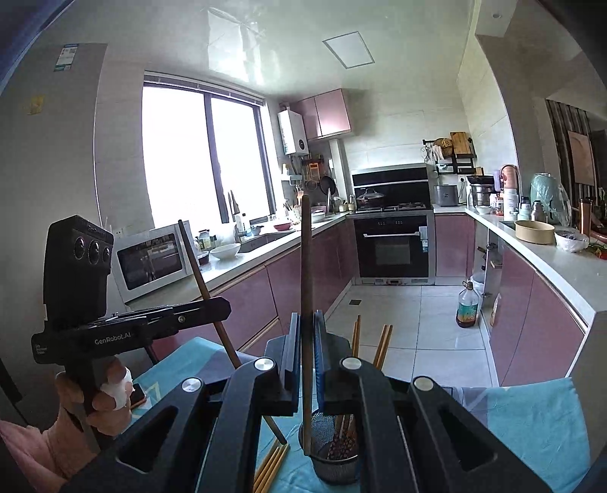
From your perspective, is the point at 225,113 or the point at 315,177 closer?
the point at 225,113

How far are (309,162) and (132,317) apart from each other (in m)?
2.80

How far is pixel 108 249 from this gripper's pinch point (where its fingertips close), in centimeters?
19.6

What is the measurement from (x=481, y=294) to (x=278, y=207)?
80.81 inches

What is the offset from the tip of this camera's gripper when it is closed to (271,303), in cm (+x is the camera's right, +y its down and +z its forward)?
(-18.3, 18.5, 111.7)

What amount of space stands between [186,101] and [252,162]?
3.045ft

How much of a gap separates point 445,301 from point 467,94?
2119 mm

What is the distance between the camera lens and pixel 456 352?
3.887 feet

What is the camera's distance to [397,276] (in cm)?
227.6

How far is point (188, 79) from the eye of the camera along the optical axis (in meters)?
1.23

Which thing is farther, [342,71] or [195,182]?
[342,71]

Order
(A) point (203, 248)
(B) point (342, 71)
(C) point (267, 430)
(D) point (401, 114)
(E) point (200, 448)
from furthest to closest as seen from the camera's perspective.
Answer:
(D) point (401, 114) → (B) point (342, 71) → (A) point (203, 248) → (C) point (267, 430) → (E) point (200, 448)

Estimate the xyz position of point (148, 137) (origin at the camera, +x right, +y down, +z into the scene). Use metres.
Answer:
(-1.020, -0.818, 1.099)

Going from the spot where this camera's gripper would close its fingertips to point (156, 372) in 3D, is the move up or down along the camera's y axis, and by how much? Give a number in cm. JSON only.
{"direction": "down", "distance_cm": 23.6}

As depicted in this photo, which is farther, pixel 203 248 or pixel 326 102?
pixel 326 102

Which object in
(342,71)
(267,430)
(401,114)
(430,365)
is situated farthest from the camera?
(401,114)

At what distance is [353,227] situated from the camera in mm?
2321

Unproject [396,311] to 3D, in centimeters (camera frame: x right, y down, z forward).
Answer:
(77.3, 41.8, 185.3)

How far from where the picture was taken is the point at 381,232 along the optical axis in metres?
2.20

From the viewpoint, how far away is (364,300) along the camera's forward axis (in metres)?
2.17

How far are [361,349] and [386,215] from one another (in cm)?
129.2

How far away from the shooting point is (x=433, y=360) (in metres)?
1.20

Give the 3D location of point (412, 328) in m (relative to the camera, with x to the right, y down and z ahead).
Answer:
(0.804, 0.494, 1.574)

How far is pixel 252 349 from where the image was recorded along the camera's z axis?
1084 millimetres

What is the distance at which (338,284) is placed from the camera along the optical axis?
2165mm

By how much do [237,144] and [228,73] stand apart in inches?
28.06

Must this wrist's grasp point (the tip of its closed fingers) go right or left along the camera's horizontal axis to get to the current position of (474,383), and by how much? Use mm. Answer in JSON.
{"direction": "right", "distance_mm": 933}
